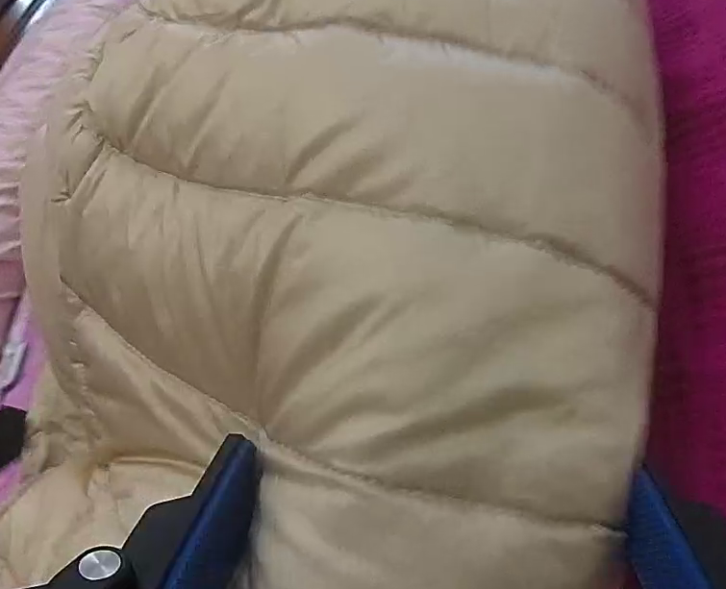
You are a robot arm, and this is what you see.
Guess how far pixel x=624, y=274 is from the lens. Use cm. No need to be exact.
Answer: 11 cm
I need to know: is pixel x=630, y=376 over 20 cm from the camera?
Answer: no
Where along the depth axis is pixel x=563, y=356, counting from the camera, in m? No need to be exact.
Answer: 0.11 m
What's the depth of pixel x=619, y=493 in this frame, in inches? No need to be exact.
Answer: 4 in
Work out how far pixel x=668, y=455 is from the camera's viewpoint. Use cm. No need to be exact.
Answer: 15 cm
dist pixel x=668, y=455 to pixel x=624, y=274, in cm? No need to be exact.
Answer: 7 cm
